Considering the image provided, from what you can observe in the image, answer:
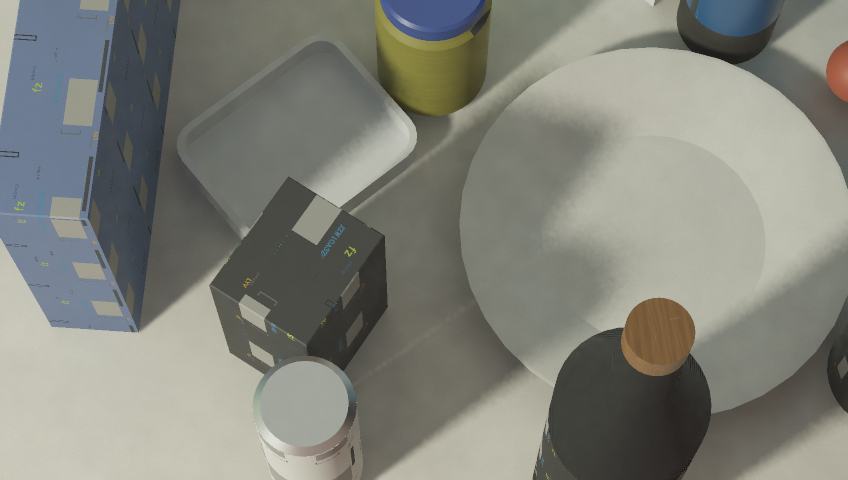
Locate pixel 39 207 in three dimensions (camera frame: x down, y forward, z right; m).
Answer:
(-0.016, 0.978, -0.190)

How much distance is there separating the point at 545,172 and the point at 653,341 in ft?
1.160

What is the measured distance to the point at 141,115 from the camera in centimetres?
111.0

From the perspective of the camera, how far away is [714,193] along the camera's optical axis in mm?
1180

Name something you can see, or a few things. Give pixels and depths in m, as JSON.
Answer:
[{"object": "tray", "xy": [298, 134], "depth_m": 1.193}, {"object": "box", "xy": [301, 283], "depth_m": 1.033}]

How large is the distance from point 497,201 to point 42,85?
294mm

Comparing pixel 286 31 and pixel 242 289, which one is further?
pixel 286 31

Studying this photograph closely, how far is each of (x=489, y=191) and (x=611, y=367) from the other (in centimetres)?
29.1

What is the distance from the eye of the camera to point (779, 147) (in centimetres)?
117.8

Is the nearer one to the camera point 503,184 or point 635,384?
point 635,384

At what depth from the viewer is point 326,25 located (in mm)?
1221

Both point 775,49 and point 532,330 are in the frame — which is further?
point 775,49

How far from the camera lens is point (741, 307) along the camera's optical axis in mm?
1155

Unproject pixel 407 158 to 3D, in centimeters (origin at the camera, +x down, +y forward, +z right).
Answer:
(-4.8, 117.4, -1.0)

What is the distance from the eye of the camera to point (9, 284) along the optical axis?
1.163 metres

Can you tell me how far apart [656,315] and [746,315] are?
0.323m

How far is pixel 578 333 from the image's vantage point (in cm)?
114.6

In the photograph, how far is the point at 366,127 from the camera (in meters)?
1.194
